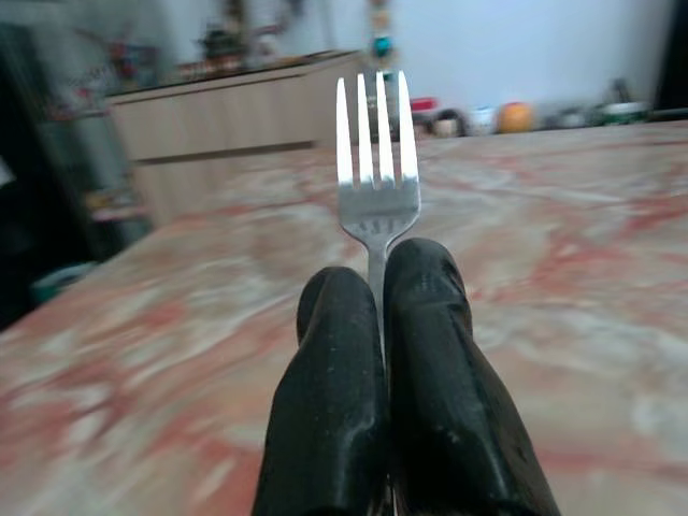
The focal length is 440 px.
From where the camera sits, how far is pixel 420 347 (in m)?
0.068

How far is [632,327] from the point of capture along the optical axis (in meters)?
0.295

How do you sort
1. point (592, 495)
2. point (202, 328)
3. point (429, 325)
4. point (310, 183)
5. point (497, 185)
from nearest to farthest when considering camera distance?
point (429, 325) < point (592, 495) < point (202, 328) < point (497, 185) < point (310, 183)

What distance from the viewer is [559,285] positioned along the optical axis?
0.351m

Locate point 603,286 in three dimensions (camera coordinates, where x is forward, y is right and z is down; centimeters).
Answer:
(34.2, 20.5, 2.0)

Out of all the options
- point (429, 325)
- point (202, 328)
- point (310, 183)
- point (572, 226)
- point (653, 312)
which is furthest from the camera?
point (310, 183)

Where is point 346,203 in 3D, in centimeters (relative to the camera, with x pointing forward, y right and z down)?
(12.3, 0.0, -1.6)

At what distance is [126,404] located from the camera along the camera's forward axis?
300 millimetres

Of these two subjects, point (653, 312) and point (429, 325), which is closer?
point (429, 325)

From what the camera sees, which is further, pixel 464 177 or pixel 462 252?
pixel 464 177

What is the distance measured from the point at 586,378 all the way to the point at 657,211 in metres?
0.284

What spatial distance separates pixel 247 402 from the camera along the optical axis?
0.939ft

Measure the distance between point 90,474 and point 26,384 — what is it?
5.27 inches

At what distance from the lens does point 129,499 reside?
233mm

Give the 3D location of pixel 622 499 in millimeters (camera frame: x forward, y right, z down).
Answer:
(196, 126, 108)

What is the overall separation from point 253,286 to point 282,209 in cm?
21.8

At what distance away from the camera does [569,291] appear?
0.342m

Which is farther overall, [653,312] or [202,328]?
[202,328]

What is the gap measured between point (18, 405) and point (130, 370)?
76 millimetres

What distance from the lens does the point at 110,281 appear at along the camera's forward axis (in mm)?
484

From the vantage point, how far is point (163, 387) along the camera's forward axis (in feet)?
1.019

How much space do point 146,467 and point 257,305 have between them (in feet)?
0.545

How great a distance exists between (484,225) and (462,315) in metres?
0.420
